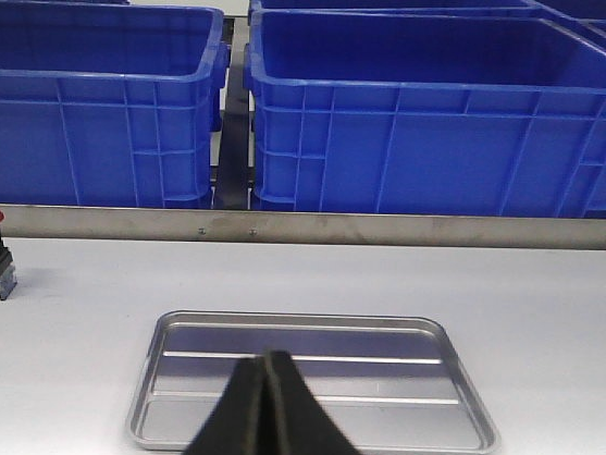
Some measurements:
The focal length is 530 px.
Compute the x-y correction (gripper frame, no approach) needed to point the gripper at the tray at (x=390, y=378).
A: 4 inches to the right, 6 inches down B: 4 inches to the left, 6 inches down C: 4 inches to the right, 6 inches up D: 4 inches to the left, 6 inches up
A
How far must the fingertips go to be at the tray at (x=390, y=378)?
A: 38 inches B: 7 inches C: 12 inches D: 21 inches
C
